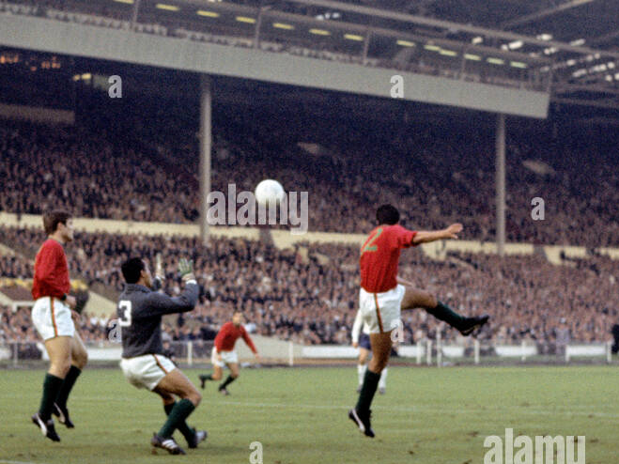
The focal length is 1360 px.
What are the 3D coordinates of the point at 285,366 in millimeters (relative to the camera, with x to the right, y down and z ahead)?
(-838, 4616, 46403)

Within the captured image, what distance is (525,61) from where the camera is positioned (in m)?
72.6

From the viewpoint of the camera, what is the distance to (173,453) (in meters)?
13.8

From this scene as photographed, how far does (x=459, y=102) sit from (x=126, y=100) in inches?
665

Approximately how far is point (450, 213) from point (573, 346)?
58.2ft

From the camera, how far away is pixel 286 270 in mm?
59922

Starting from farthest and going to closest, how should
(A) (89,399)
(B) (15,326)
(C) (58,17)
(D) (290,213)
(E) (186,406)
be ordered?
(D) (290,213) > (C) (58,17) > (B) (15,326) > (A) (89,399) > (E) (186,406)

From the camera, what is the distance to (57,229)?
14.6 m

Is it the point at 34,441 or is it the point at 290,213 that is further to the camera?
the point at 290,213

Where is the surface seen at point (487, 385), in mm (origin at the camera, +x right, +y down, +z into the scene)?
(4235, 3669, 32539)

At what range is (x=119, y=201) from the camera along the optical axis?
61462 millimetres

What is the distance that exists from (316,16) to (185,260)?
52044 millimetres

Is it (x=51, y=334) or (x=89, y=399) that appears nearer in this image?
(x=51, y=334)

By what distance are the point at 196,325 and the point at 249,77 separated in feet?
48.4

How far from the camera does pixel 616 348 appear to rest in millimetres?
55104

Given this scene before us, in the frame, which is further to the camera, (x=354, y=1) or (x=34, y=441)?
(x=354, y=1)

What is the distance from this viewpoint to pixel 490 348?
176ft

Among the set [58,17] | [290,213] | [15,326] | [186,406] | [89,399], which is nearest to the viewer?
[186,406]

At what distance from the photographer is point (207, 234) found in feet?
195

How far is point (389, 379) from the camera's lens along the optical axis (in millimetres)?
35487

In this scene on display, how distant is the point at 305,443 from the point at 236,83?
55.2 metres

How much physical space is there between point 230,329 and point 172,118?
4210 centimetres

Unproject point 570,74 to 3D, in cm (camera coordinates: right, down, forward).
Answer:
(1459, -880, 7671)
